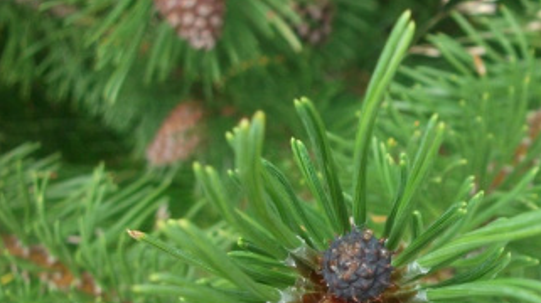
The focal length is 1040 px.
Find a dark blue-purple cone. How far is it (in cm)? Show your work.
Position in the image: (358, 266)
Edge pixels: (344, 298), (369, 229)
Size in pixels = √((369 - 344)² + (298 - 229)²) = 73 px
Actual size ≈ 1.3 cm
Depth = focal length · actual size / size in pixels = 1040 · 1.3 / 73 = 18.5 cm
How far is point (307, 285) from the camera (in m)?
0.199
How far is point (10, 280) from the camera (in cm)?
27.1
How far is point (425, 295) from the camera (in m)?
0.192
